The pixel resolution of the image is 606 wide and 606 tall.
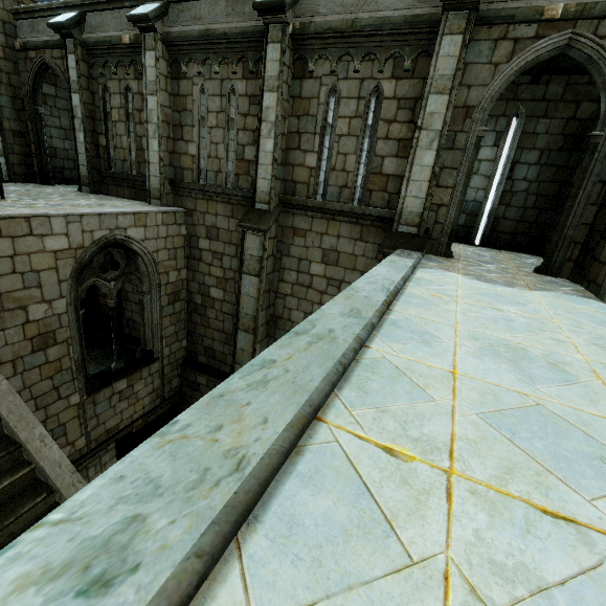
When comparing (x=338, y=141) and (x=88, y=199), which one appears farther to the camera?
(x=88, y=199)

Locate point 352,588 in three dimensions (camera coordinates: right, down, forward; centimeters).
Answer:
(16, 91, 104)

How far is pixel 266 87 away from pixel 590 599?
30.3ft

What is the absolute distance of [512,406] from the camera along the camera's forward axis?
2.16m

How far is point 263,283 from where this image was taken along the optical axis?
8.97 metres

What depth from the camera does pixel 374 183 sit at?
25.9 ft

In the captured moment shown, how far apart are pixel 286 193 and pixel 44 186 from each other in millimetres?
9284

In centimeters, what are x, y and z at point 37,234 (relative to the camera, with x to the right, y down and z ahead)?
(-535, -136, 662)

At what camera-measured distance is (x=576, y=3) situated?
570cm

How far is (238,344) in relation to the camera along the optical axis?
384 inches

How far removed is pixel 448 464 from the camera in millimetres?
1607

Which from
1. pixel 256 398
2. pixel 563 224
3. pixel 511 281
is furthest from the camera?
pixel 563 224

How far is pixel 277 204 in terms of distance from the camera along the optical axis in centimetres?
875

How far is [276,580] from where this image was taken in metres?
1.03

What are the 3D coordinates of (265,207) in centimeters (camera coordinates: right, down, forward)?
(-98, -245, 872)

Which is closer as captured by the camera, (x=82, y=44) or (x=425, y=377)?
(x=425, y=377)

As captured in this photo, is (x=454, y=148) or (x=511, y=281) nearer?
(x=511, y=281)

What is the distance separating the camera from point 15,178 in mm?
11794

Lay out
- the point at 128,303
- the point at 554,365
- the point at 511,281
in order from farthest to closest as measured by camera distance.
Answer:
the point at 128,303
the point at 511,281
the point at 554,365

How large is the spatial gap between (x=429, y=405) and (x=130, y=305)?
12.6m

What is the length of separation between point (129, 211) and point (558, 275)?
965cm

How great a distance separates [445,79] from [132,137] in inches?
354

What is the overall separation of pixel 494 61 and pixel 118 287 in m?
9.72
